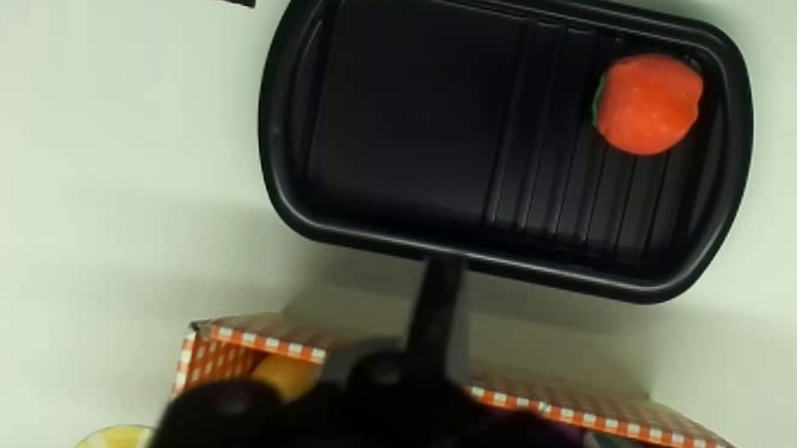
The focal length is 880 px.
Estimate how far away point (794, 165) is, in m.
0.49
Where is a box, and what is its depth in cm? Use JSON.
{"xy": [622, 428], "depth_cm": 39.8}
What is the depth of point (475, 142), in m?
0.49
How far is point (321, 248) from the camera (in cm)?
49.6
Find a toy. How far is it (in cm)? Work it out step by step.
Position in the image: (649, 105)
Endpoints: (595, 93), (699, 114)
Size in the image = √((699 − 595)² + (114 − 93)²) = 106 px
Real size ≈ 5.3 cm
Distance = focal length × real size ÷ size in the image = 880 × 5.3 ÷ 106 = 44.0 cm
